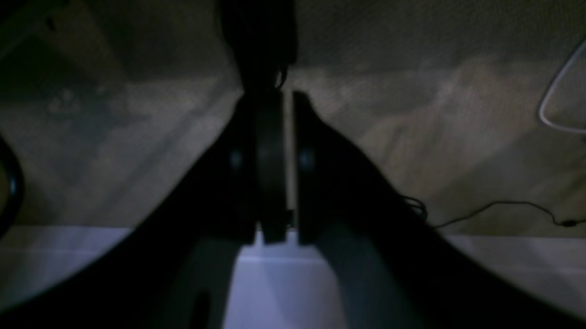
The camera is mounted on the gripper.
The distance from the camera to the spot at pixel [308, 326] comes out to 107.5cm.
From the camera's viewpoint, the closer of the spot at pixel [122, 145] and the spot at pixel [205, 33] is the spot at pixel [205, 33].
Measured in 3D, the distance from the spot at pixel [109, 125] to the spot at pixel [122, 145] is 7.6cm.
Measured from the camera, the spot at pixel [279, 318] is 108.4cm away.
